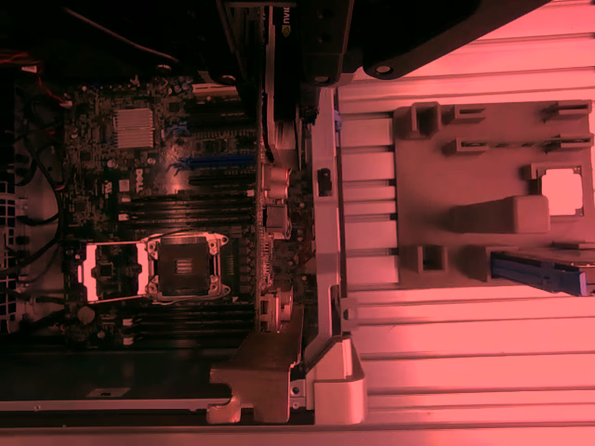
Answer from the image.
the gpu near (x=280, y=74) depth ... 129mm.
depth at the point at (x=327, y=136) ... 260mm.
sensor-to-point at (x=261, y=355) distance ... 113mm.
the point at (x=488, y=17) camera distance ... 75mm.
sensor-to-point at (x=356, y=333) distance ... 419mm.
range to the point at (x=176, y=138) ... 417mm.
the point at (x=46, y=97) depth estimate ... 417mm.
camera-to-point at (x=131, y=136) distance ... 414mm.
